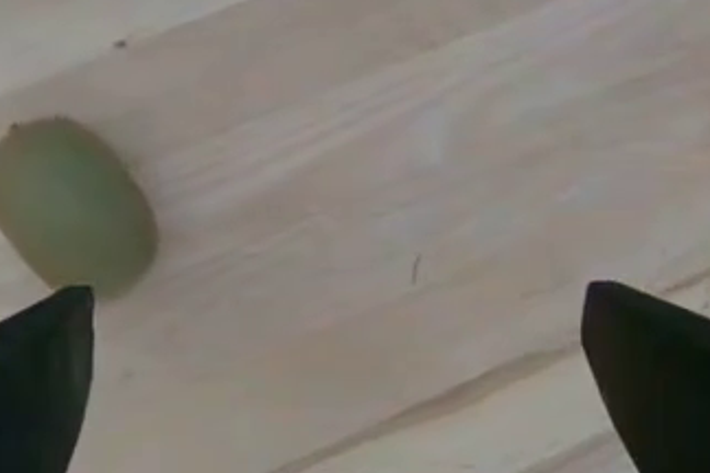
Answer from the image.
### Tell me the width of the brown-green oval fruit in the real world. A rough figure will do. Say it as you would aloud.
Five centimetres

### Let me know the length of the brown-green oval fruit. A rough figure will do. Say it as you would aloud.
Seven centimetres

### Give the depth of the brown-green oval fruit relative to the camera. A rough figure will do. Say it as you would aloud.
Twenty-four centimetres

